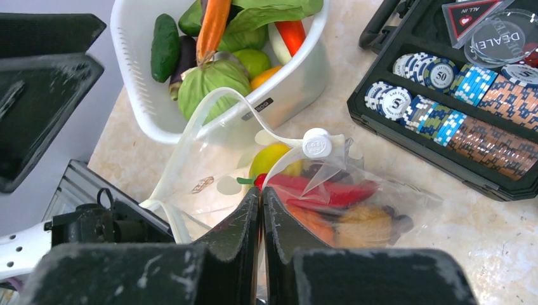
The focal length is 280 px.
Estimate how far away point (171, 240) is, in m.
0.481
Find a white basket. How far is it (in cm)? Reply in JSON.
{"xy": [294, 88], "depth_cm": 33.7}
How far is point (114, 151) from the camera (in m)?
0.600
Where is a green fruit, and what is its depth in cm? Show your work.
Location: (165, 44)
Edges: (151, 47), (179, 49)
Size in the image = √((179 - 151)² + (49 - 47)²) = 28 px
True size ≈ 4.7 cm
Distance = focal length × true size / size in the image = 280 × 4.7 / 28 = 47.0 cm
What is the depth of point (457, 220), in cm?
31.7
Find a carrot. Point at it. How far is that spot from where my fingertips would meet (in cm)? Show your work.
Where the fingertips would meet: pixel (261, 192), depth ≈ 14.9 cm
Carrot: pixel (216, 35), depth ≈ 32.6 cm
Forward = object depth - fingertip depth = 32.6 - 14.9 = 17.7 cm
Right of the fingertips ≈ -5.9 cm
Down from the fingertips ≈ -16.2 cm
Distance = √(forward² + right² + down²) = √(17.7² + (-5.9)² + (-16.2)²) = 24.7 cm
